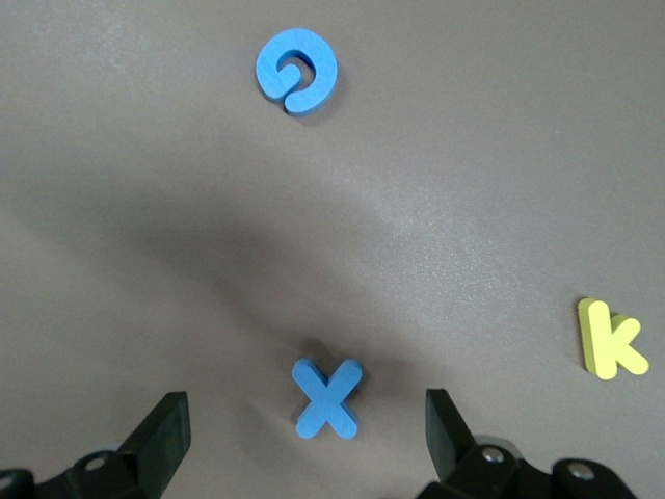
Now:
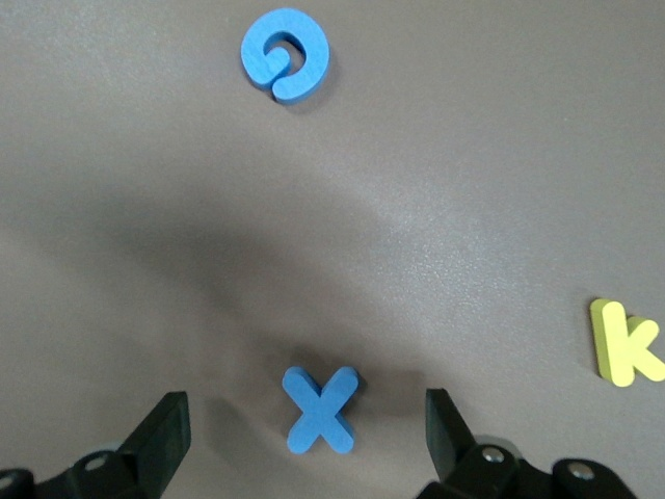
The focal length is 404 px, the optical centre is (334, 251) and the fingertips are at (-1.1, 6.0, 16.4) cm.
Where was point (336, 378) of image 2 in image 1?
[341, 370]
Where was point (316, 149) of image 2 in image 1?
[324, 157]
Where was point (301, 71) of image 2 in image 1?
[311, 86]
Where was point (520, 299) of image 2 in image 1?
[512, 298]
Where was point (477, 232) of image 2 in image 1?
[473, 235]
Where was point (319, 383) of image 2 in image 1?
[326, 373]
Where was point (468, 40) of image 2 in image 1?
[466, 56]
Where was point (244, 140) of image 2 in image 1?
[258, 149]
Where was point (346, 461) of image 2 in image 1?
[350, 445]
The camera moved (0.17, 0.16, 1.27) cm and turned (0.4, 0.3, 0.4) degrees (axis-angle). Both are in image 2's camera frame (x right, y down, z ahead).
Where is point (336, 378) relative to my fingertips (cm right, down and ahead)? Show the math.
Match in image 1: (341, 370)
Lens distortion: small
With the camera's turn undone = (341, 370) rotated by (-0.4, -0.3, -0.4) degrees = (340, 373)
Shift in y = 373 - 378 = -5 px, too small to triangulate
Depth by eye ≈ 15.1 cm
Right of the camera = (x - centre x) · depth / focal length = (336 - 334) · 15.1 / 404 = 0.1 cm
Down from the camera = (y - centre y) · depth / focal length = (378 - 251) · 15.1 / 404 = 4.7 cm
Offset = (right, down, depth) - fingertips = (0.1, 4.7, 15.1) - (-1.1, 6.0, 16.4) = (1.2, -1.3, -1.3) cm
Would closing now pinch that exact spot? maybe
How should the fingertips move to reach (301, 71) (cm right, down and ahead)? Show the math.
Match in image 1: (311, 86)
Lens distortion: small
With the camera's turn undone = (311, 86) rotated by (-0.4, -0.3, -0.4) degrees = (308, 89)
Shift in y = 89 - 71 = 18 px
Pixels from centre = 89 - 251 = -162 px
Depth = (focal length · move down - pixels from centre · move ahead) / shift = (404 · 0.16 - (-162) · 1.27) / 18 = (64.64 - (-205.74)) / 18 = 270.38 / 18 = 15.0 cm
Right of the camera = (x - centre x) · depth / focal length = (301 - 334) · 15.0 / 404 = -1.2 cm
Down from the camera = (y - centre y) · depth / focal length = (71 - 251) · 15.0 / 404 = -6.7 cm
Offset = (right, down, depth) - fingertips = (-1.2, -6.7, 15.0) - (-1.1, 6.0, 16.4) = (-0.1, -12.7, -1.4) cm
Would closing now pinch that exact spot? no
